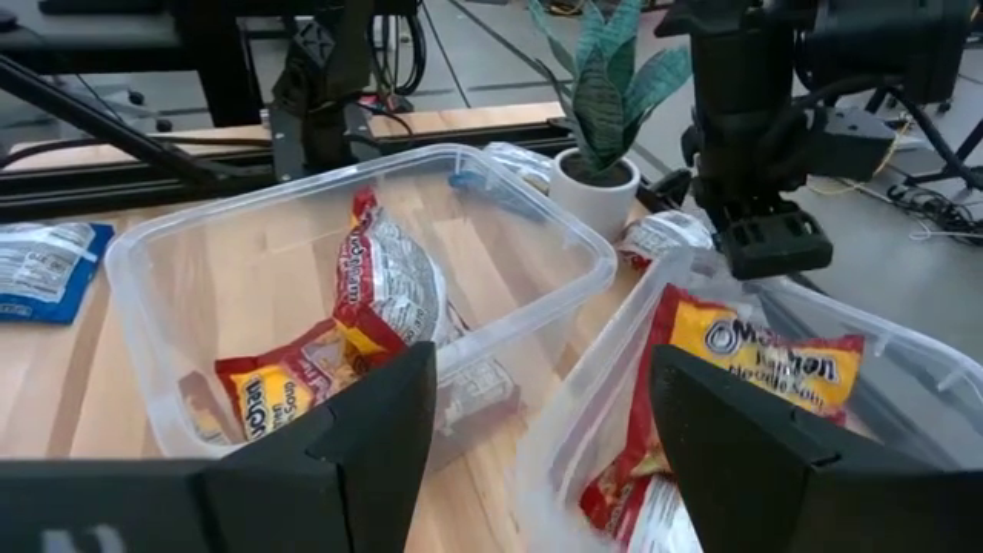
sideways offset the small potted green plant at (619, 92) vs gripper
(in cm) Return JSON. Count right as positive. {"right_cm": 10.3}
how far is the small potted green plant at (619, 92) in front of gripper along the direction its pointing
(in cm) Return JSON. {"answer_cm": 41.2}
